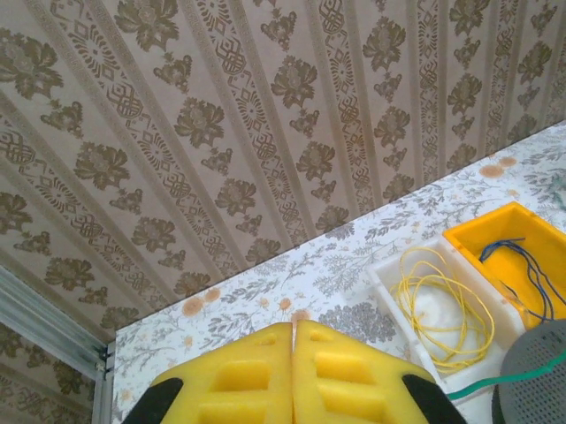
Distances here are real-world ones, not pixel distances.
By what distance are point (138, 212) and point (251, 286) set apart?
0.231 m

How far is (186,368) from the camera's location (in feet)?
0.226

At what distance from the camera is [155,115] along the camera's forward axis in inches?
17.33

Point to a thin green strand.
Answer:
[482, 382]

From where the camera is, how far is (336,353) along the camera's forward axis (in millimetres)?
73

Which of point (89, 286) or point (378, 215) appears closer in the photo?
point (89, 286)

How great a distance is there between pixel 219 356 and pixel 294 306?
50.3 cm

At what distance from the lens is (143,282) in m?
0.586

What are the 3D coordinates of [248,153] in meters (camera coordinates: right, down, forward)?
(-0.055, -0.089, 0.515)

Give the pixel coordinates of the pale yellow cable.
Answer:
[441,309]

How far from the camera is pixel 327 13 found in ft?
1.438

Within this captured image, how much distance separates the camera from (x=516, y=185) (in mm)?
612

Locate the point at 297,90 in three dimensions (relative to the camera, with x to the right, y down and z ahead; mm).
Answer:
(16, -172, 485)

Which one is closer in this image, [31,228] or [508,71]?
[31,228]

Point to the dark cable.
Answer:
(533,276)

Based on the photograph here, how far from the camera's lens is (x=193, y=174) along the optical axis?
0.505 m

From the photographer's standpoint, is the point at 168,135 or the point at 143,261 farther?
the point at 143,261

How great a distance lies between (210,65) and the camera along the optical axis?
42.8 centimetres

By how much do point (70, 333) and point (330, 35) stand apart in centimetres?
61.9

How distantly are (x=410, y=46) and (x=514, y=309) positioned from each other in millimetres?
380
